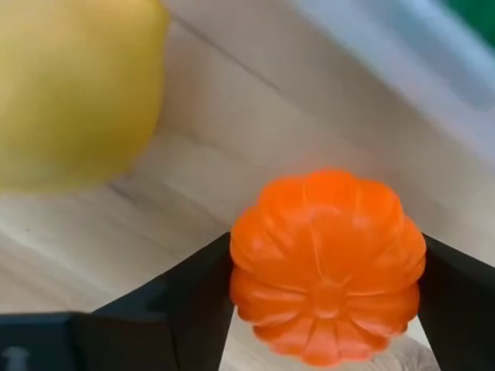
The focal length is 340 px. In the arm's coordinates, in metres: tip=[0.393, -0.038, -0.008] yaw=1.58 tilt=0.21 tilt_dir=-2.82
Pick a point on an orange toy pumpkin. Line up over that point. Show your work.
Orange toy pumpkin: at (327, 265)
Going straight down, the gripper lands at: (319, 247)
Gap right in the image ≈ 0.001 m
Gap up in the image ≈ 0.007 m (measured parallel to the ground, though from here the point appears below the landing spot)
Image right, in the arm's axes = (cos(yaw), sin(yaw)) = (cos(1.58), sin(1.58)) = (-0.009, 1.000)
Image up, in the arm's axes = (-sin(yaw), cos(yaw)) = (-1.000, -0.009)
Move = gap right * image right + gap up * image up = 0.001 * (-0.009, 1.000) + 0.007 * (-1.000, -0.009) = (-0.007, 0.001) m
Target = tip + move = (0.393, -0.038) + (-0.007, 0.001) = (0.386, -0.037) m
Distance to move = sqrt((-0.007)^2 + 0.001^2) = 0.007 m
Already lined up (within 0.02 m)? 0.007 < 0.02, so yes
